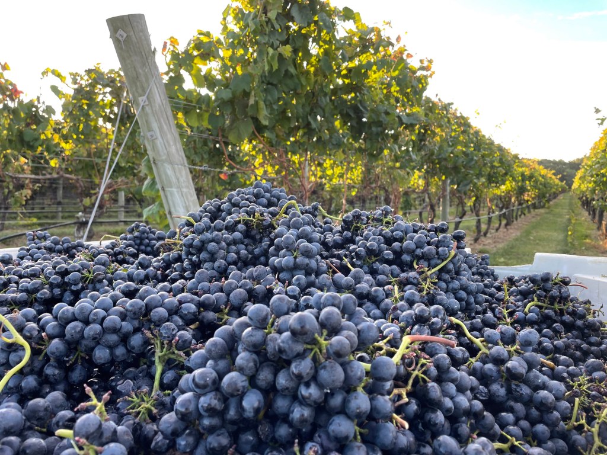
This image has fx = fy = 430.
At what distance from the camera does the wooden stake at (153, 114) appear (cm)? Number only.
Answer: 238.2
